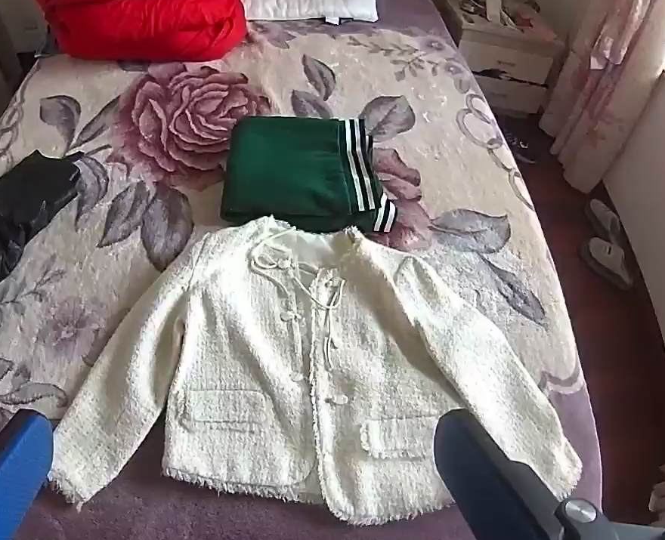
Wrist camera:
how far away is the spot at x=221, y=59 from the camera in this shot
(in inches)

43.0 inches

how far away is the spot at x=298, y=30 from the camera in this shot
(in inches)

46.7 inches

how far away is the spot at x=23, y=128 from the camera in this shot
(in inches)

35.7 inches

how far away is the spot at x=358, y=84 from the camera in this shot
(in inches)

41.7 inches

